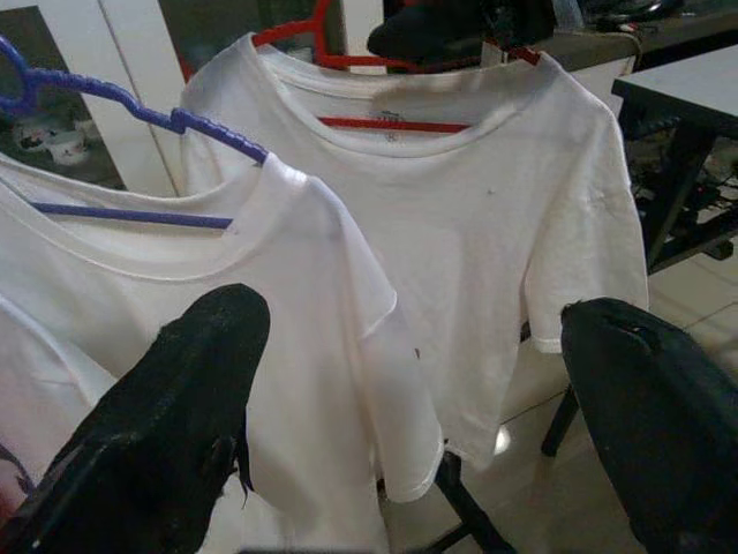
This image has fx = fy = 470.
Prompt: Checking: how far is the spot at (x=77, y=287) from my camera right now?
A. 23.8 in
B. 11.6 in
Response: B

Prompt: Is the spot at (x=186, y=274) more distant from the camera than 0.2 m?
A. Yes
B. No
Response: A

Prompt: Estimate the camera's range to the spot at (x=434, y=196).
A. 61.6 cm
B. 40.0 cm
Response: B

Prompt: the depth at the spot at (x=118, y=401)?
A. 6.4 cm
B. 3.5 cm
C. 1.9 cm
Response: A

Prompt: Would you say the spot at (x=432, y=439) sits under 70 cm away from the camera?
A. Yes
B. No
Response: A

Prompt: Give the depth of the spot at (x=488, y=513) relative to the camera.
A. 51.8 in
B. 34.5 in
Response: B

